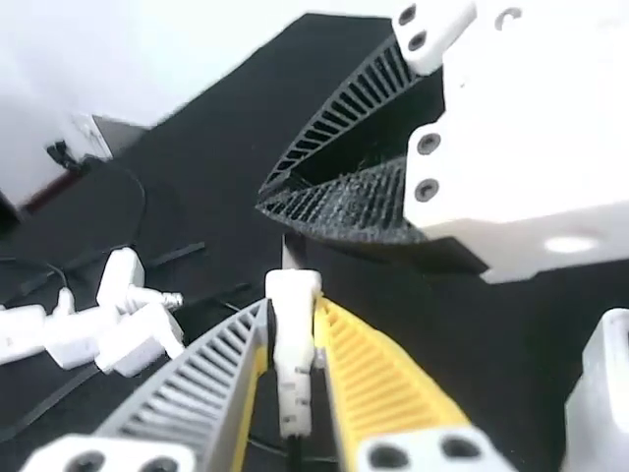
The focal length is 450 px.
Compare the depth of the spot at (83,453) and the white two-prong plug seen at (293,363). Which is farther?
The farther one is the white two-prong plug seen at (293,363).
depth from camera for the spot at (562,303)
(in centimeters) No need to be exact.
About 29 centimeters from the camera.
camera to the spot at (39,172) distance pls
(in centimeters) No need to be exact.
Maybe 135 centimeters.
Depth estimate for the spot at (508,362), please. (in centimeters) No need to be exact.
Estimated at 28 centimeters.
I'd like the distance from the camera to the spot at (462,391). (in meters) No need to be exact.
0.27 meters or so.
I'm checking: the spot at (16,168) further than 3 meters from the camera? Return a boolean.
False
